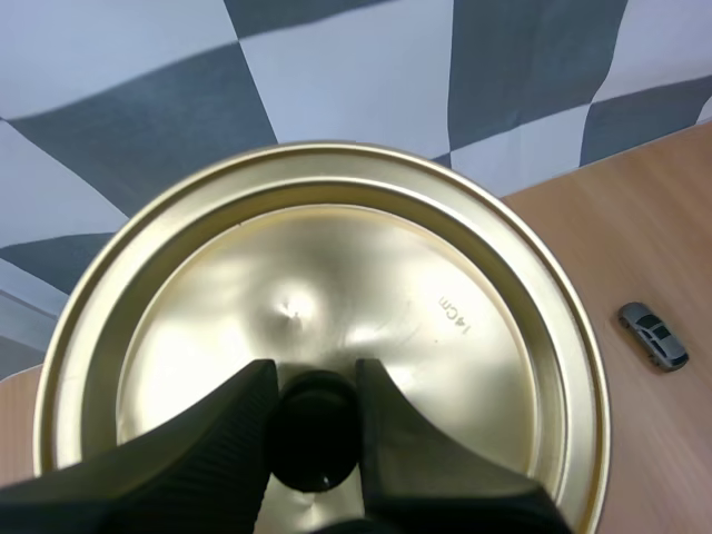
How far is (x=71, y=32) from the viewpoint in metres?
0.244

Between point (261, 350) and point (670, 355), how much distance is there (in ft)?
1.217

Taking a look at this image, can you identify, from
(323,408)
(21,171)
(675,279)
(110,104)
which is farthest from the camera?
(675,279)

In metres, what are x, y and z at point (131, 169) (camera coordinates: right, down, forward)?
(-0.179, -0.075, 0.332)

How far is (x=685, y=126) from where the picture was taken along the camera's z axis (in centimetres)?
48.1

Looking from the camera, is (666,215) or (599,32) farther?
(666,215)

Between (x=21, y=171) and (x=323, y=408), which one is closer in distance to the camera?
(x=323, y=408)

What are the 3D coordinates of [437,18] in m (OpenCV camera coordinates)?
(0.053, -0.177, 0.307)

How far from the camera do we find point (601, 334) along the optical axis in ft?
1.277

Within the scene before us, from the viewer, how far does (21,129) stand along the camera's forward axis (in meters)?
0.283

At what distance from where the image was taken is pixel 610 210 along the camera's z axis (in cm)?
44.0

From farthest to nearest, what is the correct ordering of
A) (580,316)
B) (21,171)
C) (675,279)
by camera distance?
(675,279) > (21,171) > (580,316)

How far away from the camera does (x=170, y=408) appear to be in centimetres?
14.1

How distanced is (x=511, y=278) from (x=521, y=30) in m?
0.280

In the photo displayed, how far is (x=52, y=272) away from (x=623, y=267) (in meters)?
0.561

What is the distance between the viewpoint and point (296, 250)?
0.492 feet

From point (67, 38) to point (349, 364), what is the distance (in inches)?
9.99

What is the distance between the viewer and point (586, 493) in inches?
5.04

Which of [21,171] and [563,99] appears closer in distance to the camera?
[21,171]

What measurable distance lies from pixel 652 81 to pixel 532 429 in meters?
0.426

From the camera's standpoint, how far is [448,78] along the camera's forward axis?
352 mm

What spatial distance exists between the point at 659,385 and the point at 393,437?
390 millimetres

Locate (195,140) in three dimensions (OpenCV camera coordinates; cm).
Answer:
(-12.7, -9.4, 32.3)
